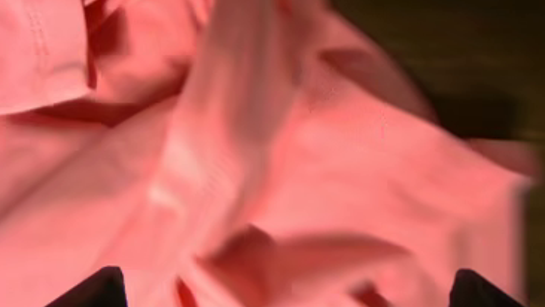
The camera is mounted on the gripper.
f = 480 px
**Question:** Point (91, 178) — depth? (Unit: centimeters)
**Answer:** 16.2

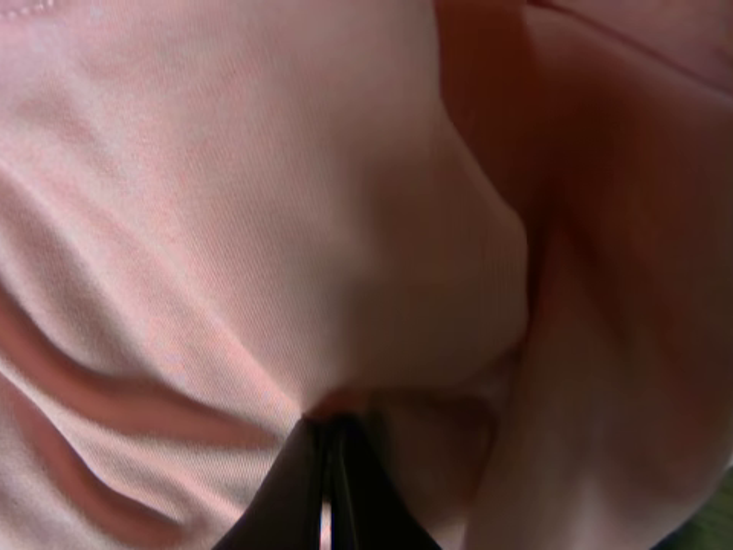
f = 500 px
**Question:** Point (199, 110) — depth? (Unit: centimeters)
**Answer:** 9.3

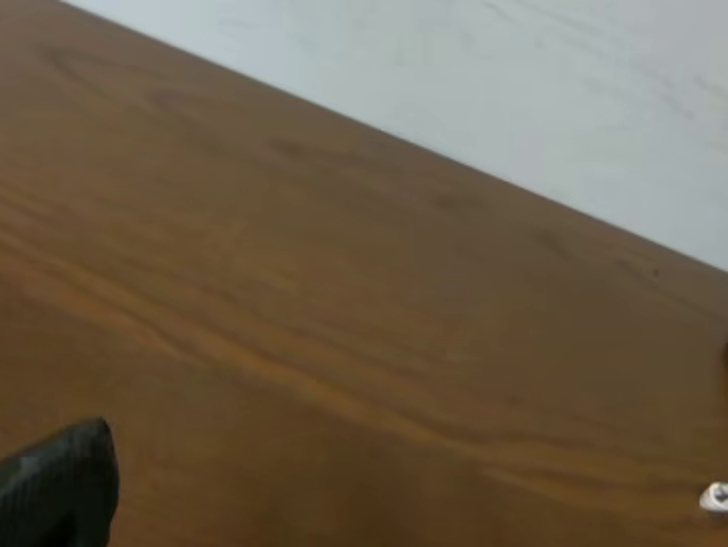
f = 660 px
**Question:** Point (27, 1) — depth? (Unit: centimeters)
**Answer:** 59.8

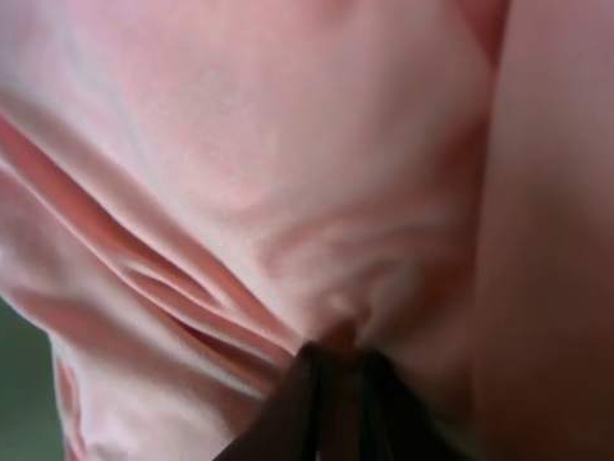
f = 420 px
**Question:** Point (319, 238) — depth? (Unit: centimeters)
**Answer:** 8.7

